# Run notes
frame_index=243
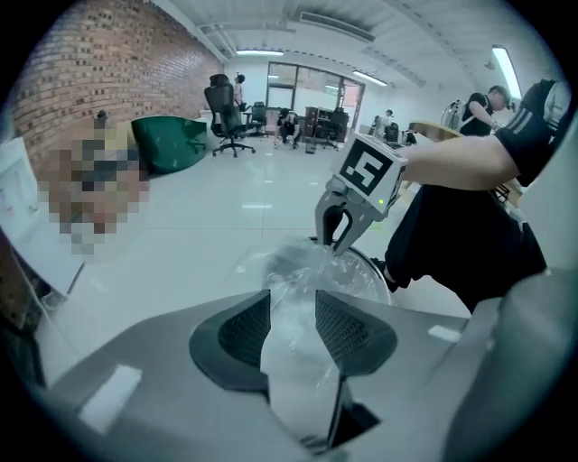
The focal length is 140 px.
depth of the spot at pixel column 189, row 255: 0.55 m
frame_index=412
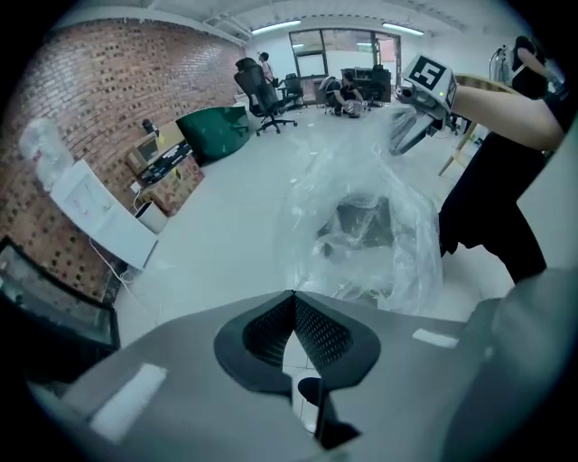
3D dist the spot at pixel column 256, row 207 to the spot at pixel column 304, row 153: 0.74 m
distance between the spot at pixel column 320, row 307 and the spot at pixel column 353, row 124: 2.40 m
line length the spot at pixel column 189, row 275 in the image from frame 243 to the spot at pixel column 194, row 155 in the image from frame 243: 1.74 m
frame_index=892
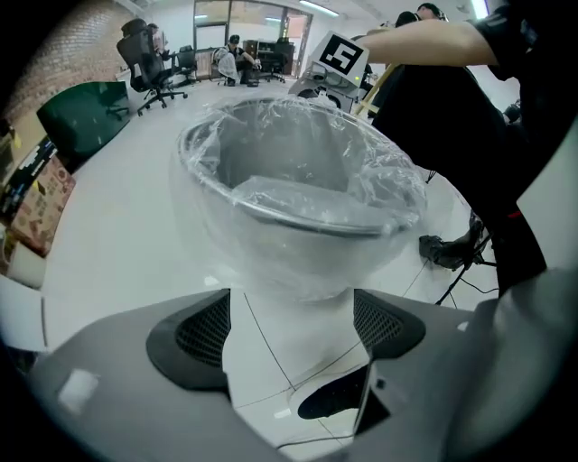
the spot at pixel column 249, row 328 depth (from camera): 0.27 m
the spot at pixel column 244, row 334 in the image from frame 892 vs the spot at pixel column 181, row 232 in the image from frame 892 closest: the spot at pixel column 244, row 334 in the image from frame 892
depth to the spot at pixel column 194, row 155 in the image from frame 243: 1.47 m
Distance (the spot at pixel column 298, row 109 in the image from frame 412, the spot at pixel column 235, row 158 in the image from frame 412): 3.02 m
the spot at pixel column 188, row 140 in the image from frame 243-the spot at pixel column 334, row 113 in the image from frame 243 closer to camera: the spot at pixel column 188, row 140 in the image from frame 243
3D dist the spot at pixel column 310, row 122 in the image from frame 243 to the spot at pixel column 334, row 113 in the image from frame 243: 0.71 m
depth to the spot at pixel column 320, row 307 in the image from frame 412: 0.08 m
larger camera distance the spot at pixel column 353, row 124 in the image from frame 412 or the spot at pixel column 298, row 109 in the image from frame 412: the spot at pixel column 298, row 109 in the image from frame 412
